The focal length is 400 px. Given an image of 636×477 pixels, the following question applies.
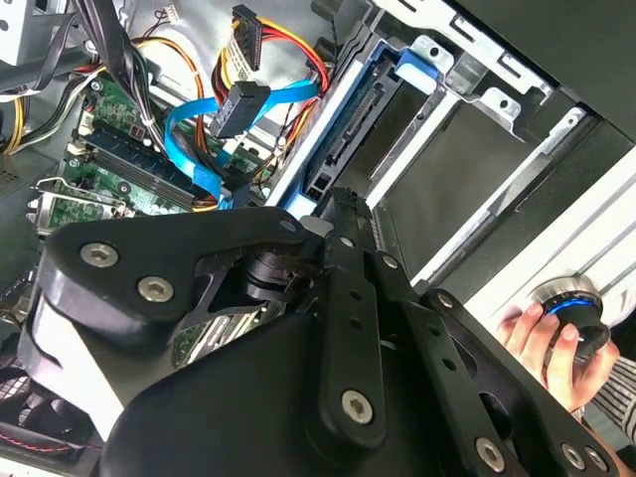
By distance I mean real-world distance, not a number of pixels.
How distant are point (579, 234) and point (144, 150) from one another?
1.298ft

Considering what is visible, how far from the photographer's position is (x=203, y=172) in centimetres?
15.5

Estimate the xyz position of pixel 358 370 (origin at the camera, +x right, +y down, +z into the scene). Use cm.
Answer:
(0.7, 2.4, 7.0)

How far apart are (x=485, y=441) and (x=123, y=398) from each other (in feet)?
0.197

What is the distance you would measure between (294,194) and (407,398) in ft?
0.409

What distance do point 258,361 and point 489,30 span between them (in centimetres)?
13.1

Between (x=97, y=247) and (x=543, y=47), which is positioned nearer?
(x=97, y=247)

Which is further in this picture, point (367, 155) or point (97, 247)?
point (367, 155)

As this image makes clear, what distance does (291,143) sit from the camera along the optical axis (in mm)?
252

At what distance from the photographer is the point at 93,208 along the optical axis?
34.8 centimetres

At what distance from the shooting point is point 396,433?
0.228 feet

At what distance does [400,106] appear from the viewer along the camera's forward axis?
6.45 inches

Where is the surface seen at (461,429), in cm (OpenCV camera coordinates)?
(2.5, 3.3, 6.7)

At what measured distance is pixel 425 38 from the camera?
5.67 inches

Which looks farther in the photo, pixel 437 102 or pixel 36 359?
pixel 437 102

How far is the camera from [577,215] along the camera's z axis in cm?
36.1

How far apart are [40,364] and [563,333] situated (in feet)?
1.347

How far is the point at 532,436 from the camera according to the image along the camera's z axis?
84 mm

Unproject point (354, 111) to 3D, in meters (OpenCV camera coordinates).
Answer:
(0.017, -0.054, 0.171)

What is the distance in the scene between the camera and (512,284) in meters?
0.404

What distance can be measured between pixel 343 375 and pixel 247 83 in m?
0.107

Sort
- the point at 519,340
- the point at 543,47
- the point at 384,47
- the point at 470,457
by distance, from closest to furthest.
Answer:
1. the point at 470,457
2. the point at 543,47
3. the point at 384,47
4. the point at 519,340

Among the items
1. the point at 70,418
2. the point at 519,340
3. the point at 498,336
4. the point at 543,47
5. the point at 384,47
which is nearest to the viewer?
the point at 543,47
